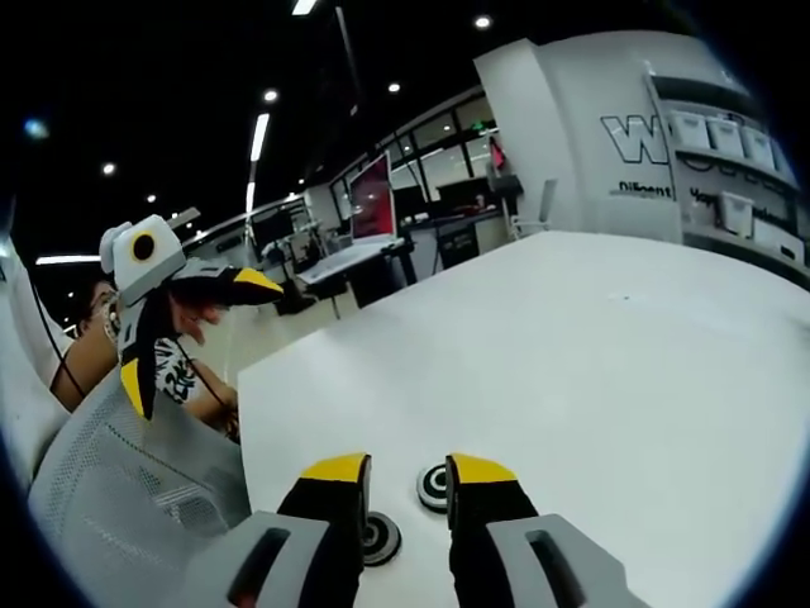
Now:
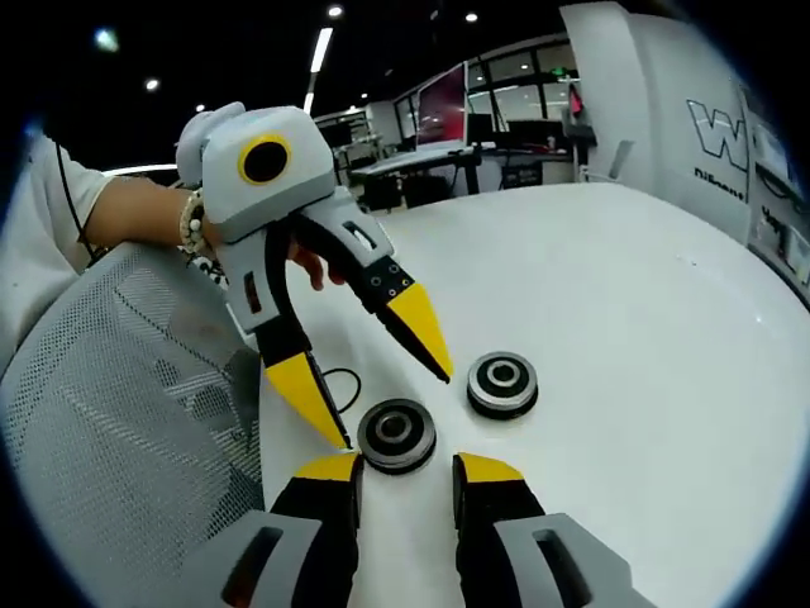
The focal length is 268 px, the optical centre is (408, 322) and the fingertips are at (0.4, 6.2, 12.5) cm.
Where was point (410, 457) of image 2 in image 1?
[382, 553]
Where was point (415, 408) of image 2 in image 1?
[380, 517]
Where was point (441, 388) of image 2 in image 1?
[398, 497]
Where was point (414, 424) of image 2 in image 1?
[380, 530]
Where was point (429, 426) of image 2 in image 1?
[392, 528]
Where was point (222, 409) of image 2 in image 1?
[210, 518]
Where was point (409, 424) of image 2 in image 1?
[377, 531]
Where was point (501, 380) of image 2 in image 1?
[443, 485]
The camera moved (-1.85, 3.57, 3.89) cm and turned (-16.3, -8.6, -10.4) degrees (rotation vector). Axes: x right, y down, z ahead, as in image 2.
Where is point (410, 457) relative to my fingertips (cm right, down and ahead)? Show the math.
In image 1: (382, 553)
Lens distortion: too large to triangulate
Depth by eye ≈ 12.0 cm
Right of the camera ≈ 0.1 cm
Down from the camera ≈ 6.6 cm
Offset = (right, down, depth) - fingertips = (0.1, 6.6, 12.0) - (0.4, 6.2, 12.5) = (-0.3, 0.4, -0.5) cm
Would closing now pinch that exact spot? yes
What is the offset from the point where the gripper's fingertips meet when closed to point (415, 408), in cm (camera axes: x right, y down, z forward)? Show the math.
In image 1: (380, 517)
Lens distortion: too large to triangulate
Depth by eye ≈ 14.1 cm
Right of the camera ≈ 0.4 cm
Down from the camera ≈ 4.7 cm
Offset = (right, down, depth) - fingertips = (0.4, 4.7, 14.1) - (0.4, 6.2, 12.5) = (0.0, -1.5, 1.6) cm
Would closing now pinch that exact spot? no
